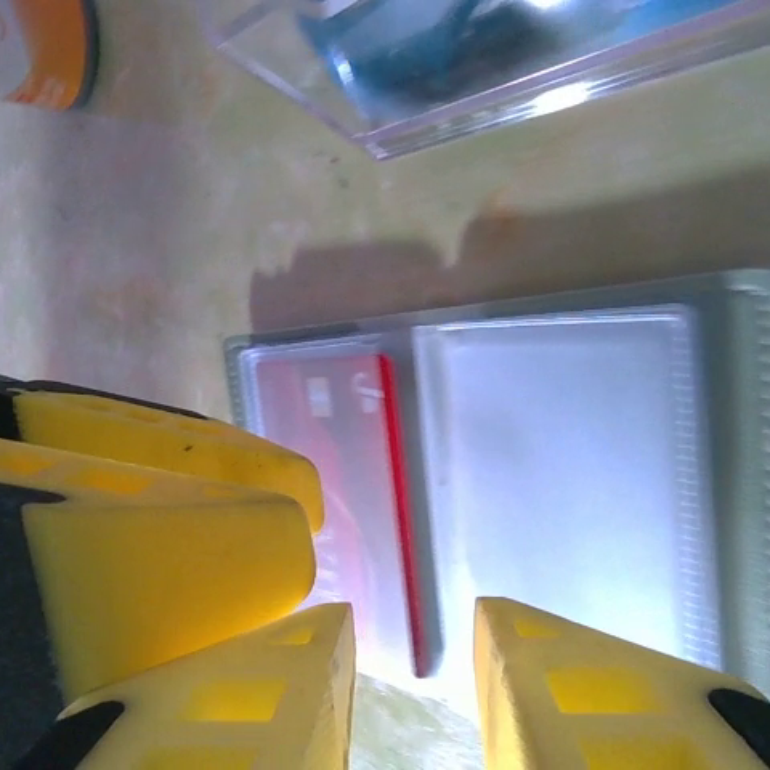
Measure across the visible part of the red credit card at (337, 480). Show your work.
True span ~ 9.2 cm
Edges: (320, 351), (364, 671)
Apparent span = sqrt((364 - 320)**2 + (671 - 351)**2) = 323 px
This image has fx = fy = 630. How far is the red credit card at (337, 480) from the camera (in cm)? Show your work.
Distance from the camera = focal length * true span / apparent span = 630 * 9.2 / 323 = 17.9 cm
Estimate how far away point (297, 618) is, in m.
0.084
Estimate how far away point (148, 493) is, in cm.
8.4
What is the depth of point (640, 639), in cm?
12.0
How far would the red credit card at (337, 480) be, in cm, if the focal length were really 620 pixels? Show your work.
Distance from the camera = focal length * true span / apparent span = 620 * 9.2 / 323 = 17.7 cm
